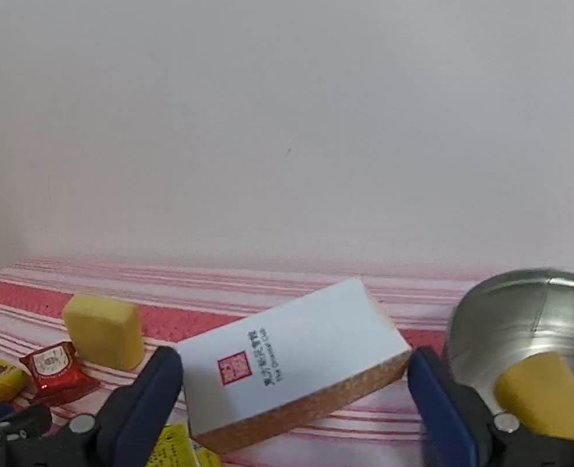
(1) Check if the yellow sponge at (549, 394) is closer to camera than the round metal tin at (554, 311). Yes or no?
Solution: yes
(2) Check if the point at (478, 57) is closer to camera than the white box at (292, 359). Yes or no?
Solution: no
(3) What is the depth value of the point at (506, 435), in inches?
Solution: 2.4 inches
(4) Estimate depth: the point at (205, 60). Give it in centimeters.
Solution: 34.4 centimeters
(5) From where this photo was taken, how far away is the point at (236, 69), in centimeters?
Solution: 34.3 centimeters
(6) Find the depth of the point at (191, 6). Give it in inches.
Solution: 12.6 inches
